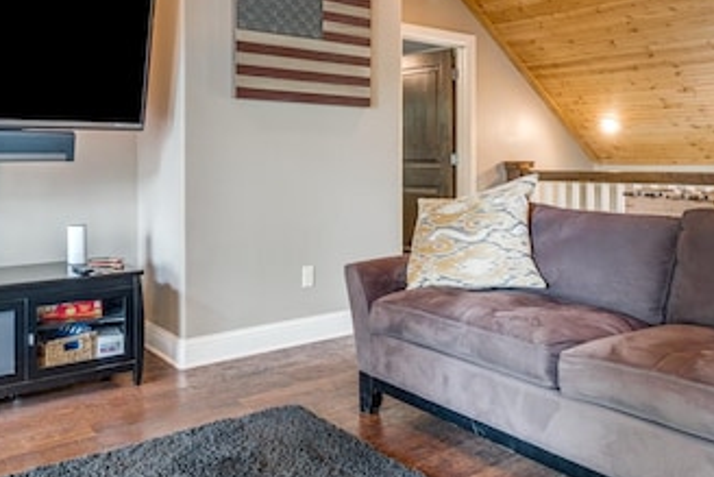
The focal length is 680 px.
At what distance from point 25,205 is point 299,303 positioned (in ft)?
5.06

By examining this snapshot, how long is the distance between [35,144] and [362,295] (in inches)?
64.7

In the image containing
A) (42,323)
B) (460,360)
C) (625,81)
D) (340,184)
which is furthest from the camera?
(625,81)

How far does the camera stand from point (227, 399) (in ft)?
9.73

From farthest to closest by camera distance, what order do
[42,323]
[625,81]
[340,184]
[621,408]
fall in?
1. [625,81]
2. [340,184]
3. [42,323]
4. [621,408]

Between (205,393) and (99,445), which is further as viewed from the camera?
(205,393)

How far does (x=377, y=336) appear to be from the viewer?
272 centimetres

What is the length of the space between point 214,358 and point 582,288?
185 cm

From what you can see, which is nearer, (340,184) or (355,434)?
(355,434)

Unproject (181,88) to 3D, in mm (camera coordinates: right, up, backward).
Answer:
(-886, 758, -3307)

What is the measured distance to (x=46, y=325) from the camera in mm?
2900

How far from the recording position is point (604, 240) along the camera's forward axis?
8.74 ft

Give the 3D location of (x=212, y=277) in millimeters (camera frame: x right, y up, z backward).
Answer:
(-755, -197, -3479)

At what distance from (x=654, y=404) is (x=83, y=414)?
212cm

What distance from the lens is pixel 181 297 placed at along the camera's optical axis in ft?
11.2

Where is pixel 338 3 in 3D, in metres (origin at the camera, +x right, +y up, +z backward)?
(-0.11, 1.36, -3.82)

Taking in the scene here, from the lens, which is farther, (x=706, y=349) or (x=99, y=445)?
(x=99, y=445)

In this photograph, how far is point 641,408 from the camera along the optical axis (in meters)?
1.91

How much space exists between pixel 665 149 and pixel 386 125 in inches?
132

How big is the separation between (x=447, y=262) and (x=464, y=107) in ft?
9.97

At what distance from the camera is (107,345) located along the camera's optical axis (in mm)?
3045

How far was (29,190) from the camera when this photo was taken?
10.9 feet

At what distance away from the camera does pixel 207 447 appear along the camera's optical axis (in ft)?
7.93
